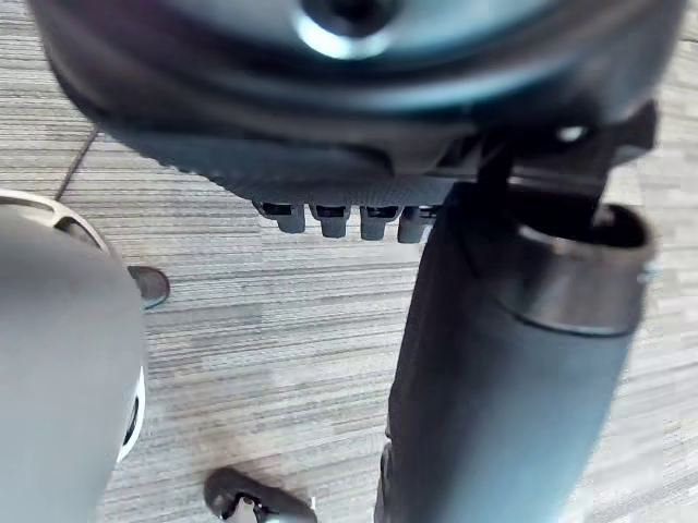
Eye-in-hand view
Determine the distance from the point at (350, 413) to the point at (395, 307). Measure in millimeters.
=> roughly 220 mm
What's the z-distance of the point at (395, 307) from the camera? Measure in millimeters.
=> roughly 656 mm
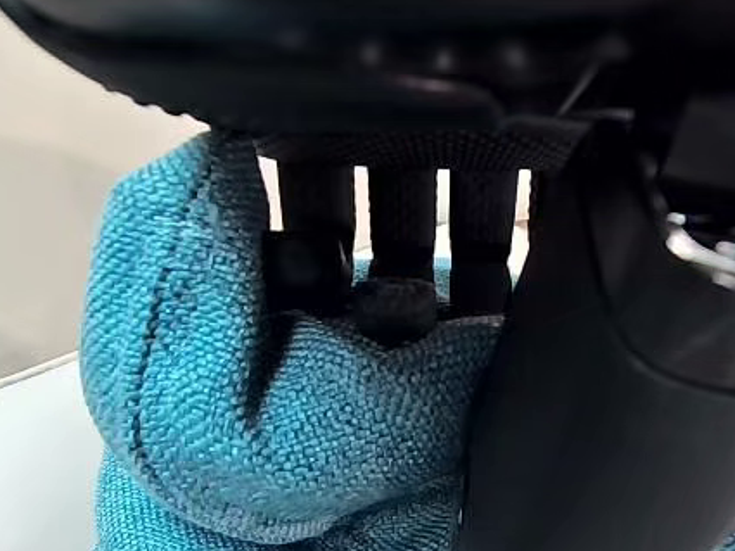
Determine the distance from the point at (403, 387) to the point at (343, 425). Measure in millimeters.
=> roughly 9 mm
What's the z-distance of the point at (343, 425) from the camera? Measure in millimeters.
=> roughly 65 mm
